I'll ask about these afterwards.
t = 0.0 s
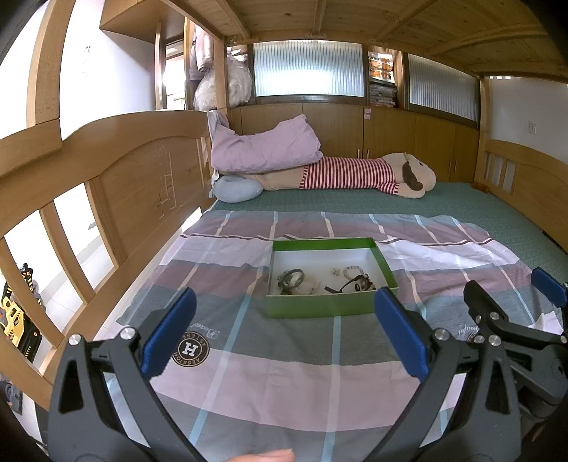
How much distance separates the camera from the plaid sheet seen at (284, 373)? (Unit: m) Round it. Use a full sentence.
Judging by eye, the plaid sheet seen at (284, 373) is 0.32 m from the camera.
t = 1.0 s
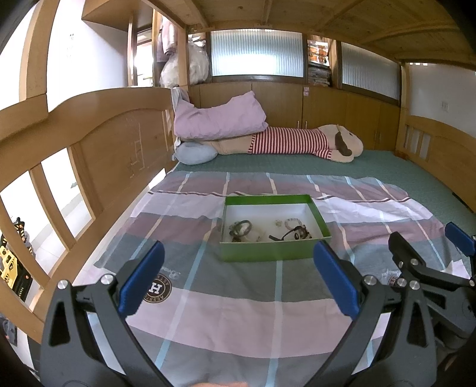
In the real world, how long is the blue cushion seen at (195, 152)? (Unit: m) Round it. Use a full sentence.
The length of the blue cushion seen at (195, 152) is about 0.23 m.
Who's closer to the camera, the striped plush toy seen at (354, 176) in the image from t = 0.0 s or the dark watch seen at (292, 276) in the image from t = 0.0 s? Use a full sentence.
Between the striped plush toy seen at (354, 176) in the image from t = 0.0 s and the dark watch seen at (292, 276) in the image from t = 0.0 s, the lens is nearest to the dark watch.
